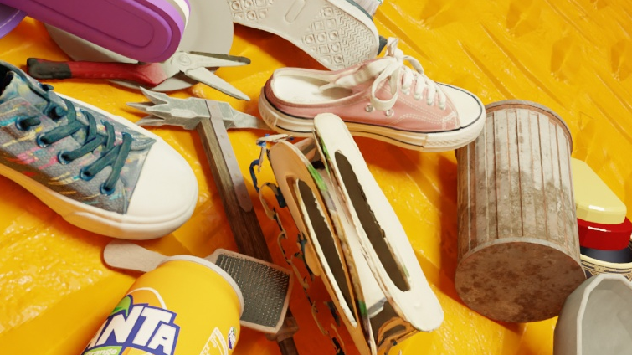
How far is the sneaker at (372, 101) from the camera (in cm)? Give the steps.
Edges: (261, 88), (485, 115)
Actual span across the view ≈ 21.8 cm
Span in the image = √((485 - 261)² + (115 - 88)²) = 226 px
Focal length ≈ 770 px
Distance = focal length × actual span / span in the image = 770 × 21.8 / 226 = 74.3 cm
